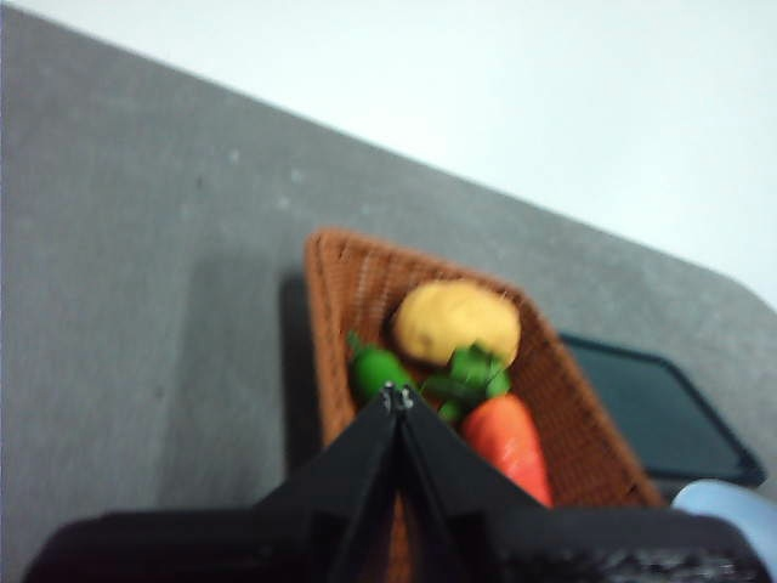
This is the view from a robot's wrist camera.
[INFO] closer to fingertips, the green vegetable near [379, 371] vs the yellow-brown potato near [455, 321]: The green vegetable.
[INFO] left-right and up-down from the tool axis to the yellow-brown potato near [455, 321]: Right by 0.038m / down by 0.073m.
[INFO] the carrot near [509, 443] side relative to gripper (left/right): Right.
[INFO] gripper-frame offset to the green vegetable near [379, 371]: Left by 0.011m / down by 0.084m / forward by 0.170m.
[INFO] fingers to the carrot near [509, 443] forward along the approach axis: 0.149m.
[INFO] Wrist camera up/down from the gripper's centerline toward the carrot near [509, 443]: Down.
